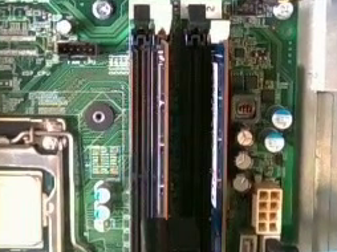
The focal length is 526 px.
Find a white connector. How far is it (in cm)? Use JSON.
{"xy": [265, 211], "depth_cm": 20.6}
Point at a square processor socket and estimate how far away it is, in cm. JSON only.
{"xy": [3, 211], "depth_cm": 21.3}
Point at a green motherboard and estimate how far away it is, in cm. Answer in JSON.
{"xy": [33, 60], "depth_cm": 21.3}
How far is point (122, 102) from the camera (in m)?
0.214
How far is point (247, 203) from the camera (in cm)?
21.0
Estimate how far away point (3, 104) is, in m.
0.215
